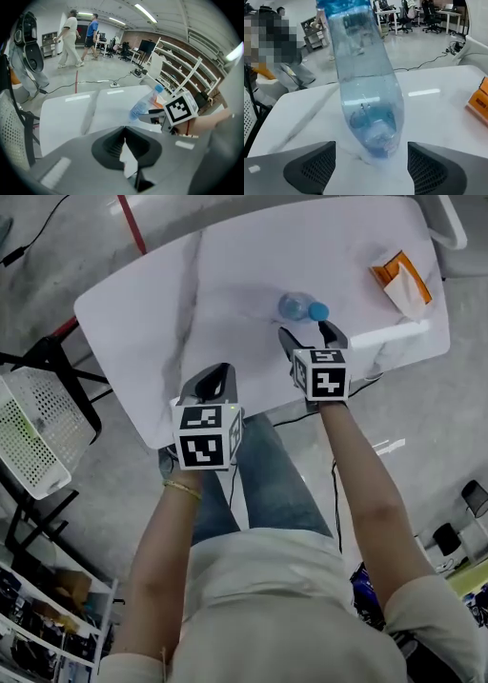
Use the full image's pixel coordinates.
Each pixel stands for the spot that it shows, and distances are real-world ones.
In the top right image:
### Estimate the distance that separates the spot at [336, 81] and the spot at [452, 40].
That's roughly 9.4 feet.

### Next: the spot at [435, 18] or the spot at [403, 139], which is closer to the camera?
the spot at [403, 139]

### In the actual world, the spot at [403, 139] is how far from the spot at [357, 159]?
Looks like 0.3 feet.

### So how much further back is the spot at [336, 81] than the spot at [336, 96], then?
Around 3.1 feet deeper.

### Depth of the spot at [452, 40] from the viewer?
About 5.5 feet from the camera.

